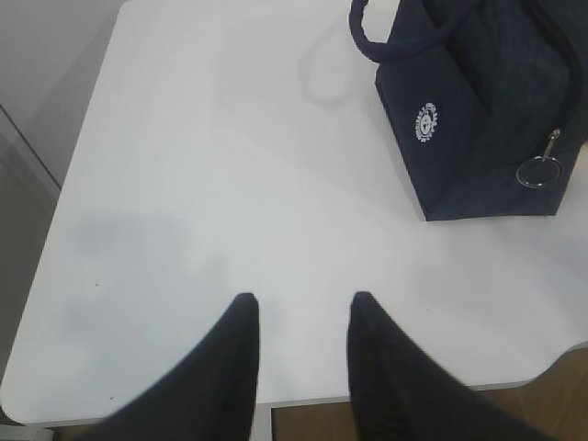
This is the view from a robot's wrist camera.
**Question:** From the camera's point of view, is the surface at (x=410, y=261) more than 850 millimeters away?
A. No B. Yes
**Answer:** A

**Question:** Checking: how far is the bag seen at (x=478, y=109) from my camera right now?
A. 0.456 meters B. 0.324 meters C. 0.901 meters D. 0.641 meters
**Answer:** B

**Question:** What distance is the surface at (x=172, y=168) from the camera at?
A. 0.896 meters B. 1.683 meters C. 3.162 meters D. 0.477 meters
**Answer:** D

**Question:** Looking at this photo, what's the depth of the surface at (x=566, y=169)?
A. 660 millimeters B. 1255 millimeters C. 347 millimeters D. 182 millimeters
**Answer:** C

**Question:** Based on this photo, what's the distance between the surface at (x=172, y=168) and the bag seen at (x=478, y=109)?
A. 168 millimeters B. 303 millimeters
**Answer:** B

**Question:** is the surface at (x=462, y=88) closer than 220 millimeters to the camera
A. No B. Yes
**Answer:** A

